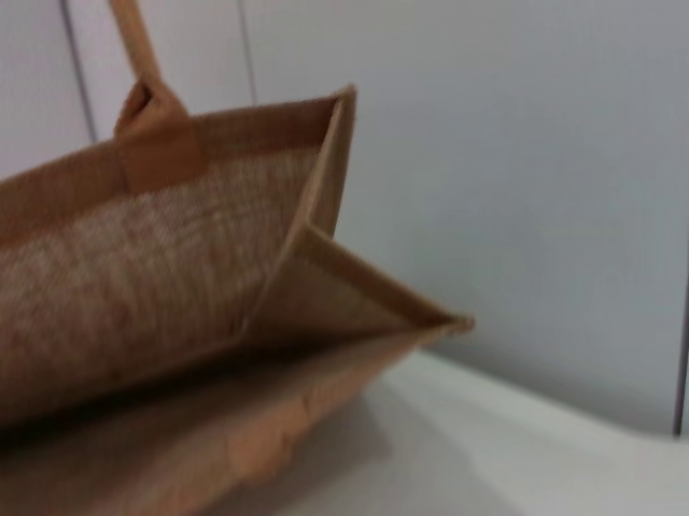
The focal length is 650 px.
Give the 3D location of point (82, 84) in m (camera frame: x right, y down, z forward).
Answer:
(-0.364, -0.237, 0.890)

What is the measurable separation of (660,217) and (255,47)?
386 mm

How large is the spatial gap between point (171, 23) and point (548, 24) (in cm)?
46.2

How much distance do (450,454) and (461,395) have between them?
0.065m

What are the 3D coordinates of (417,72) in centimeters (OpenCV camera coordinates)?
(4.5, -13.0, 45.5)

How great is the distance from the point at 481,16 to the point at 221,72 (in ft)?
1.076

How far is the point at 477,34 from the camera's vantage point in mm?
409

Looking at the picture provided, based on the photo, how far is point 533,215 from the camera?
16.20 inches

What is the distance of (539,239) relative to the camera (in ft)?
1.354

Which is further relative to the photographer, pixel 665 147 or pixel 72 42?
pixel 72 42

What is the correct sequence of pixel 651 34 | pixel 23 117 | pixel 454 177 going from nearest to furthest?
pixel 651 34, pixel 454 177, pixel 23 117

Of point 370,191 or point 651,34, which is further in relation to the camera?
point 370,191

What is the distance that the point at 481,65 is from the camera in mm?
412

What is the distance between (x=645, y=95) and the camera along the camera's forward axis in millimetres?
337

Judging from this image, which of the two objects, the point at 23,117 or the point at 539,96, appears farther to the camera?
the point at 23,117

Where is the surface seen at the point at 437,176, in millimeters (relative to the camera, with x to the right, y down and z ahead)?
(61, -59, 466)

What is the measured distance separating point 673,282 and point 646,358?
5.1cm

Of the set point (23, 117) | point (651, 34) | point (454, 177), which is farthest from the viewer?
point (23, 117)

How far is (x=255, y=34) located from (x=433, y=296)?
284 mm

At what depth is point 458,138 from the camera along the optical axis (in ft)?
1.451

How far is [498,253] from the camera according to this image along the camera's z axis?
0.442m

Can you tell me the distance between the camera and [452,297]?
0.494 meters

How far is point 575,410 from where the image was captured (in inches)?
16.74
